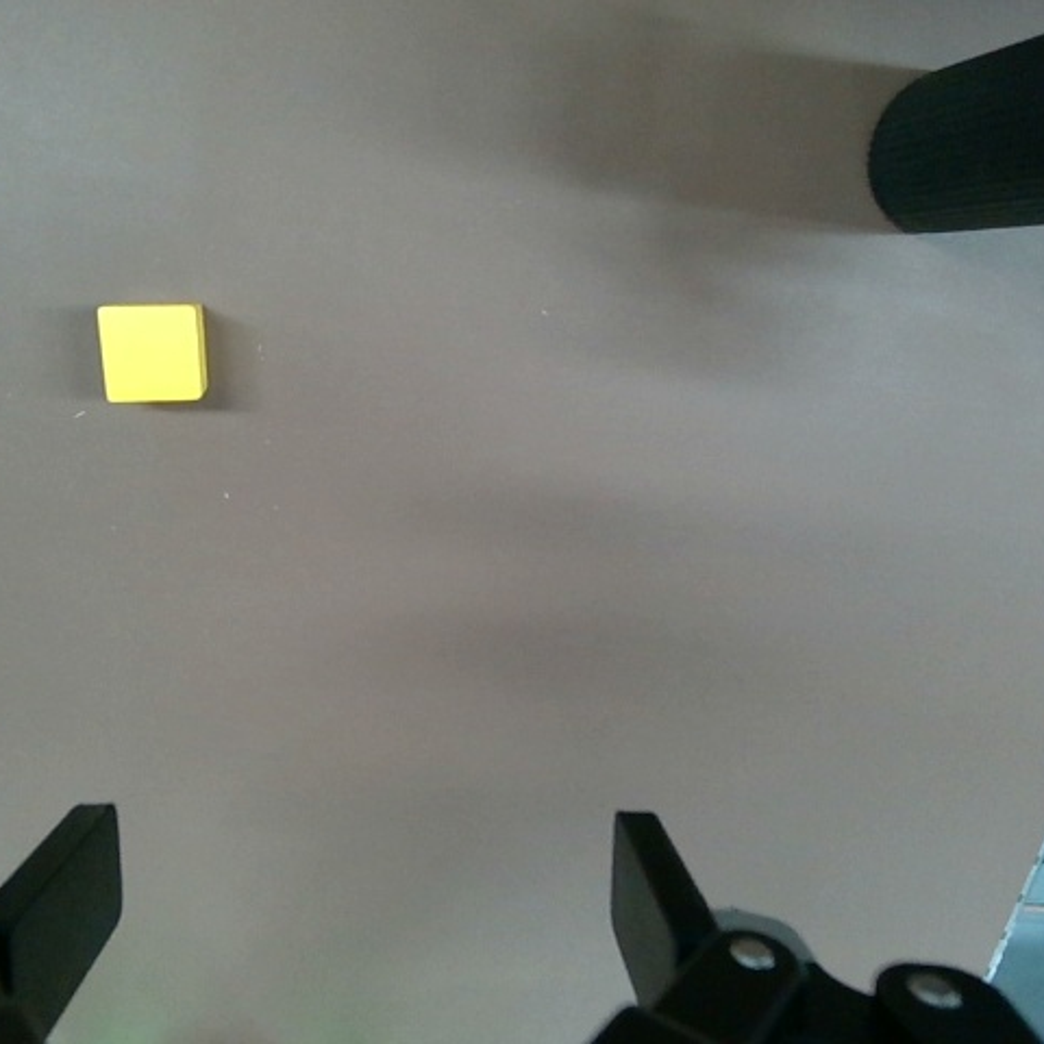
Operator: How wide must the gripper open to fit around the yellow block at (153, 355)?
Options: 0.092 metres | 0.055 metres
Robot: 0.055 metres
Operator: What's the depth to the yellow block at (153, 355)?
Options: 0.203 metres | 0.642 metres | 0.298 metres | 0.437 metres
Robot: 0.437 metres
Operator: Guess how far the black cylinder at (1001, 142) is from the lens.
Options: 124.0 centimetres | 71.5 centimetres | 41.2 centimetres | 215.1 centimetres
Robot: 41.2 centimetres
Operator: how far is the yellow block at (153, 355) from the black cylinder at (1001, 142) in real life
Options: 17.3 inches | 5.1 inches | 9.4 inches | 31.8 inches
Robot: 17.3 inches
